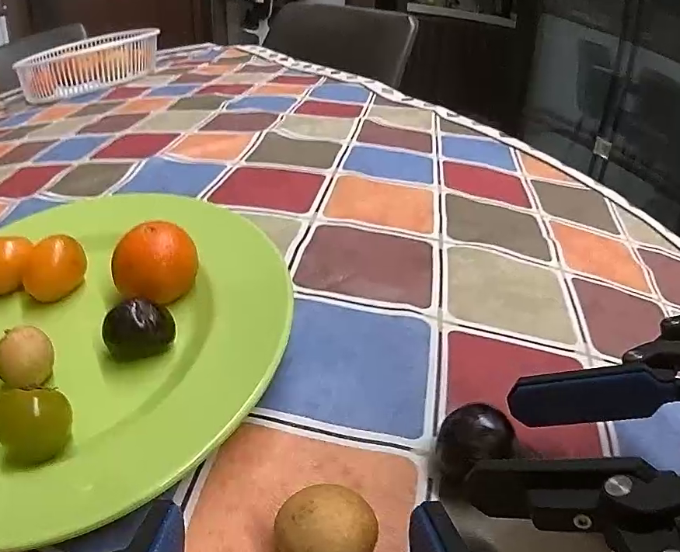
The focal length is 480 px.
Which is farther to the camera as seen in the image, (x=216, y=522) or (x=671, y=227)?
(x=671, y=227)

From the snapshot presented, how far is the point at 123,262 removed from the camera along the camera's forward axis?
0.189 meters

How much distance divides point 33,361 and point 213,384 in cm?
7.3

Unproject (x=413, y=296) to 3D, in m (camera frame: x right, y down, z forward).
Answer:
(0.035, 0.009, 0.229)

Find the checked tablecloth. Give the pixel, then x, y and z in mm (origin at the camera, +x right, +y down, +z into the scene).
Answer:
(364, 202), at (16, -48, 309)

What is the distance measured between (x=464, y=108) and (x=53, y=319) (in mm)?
2448

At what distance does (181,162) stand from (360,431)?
0.915 ft

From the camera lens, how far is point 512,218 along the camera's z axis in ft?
1.035

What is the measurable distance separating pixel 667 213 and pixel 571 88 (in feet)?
1.415

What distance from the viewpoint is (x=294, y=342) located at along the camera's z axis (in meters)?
0.197

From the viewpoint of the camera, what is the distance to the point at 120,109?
0.528m

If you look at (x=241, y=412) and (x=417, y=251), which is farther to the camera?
(x=417, y=251)

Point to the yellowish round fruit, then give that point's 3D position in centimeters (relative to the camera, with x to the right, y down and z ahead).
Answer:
(326, 532), at (-0.3, 6.4, 10.8)

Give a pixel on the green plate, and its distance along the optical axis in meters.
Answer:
(162, 481), 0.118 meters

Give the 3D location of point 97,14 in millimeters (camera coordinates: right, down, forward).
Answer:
(-1053, -1303, 1796)

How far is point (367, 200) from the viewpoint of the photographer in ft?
1.023

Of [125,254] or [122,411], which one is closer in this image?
[122,411]

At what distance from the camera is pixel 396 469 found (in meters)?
0.150

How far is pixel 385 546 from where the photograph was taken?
0.414ft

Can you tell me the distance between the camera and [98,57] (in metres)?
0.629

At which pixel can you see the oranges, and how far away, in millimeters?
(154, 262), 190 millimeters
